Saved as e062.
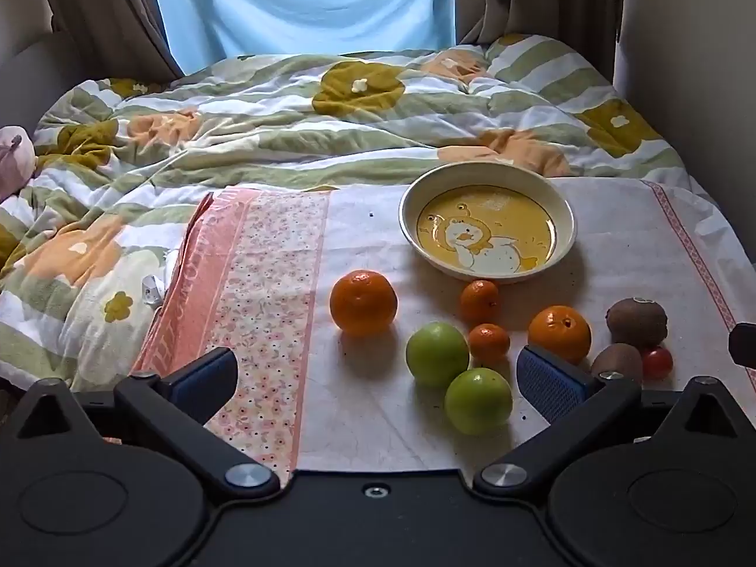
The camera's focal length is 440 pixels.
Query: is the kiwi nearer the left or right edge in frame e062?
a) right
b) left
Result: a
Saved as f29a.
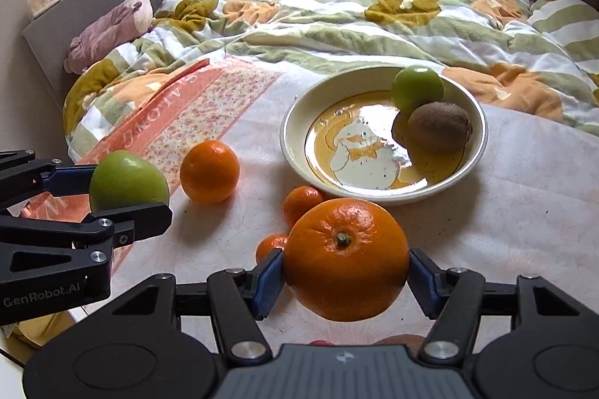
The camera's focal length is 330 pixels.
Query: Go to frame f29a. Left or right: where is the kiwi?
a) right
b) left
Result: a
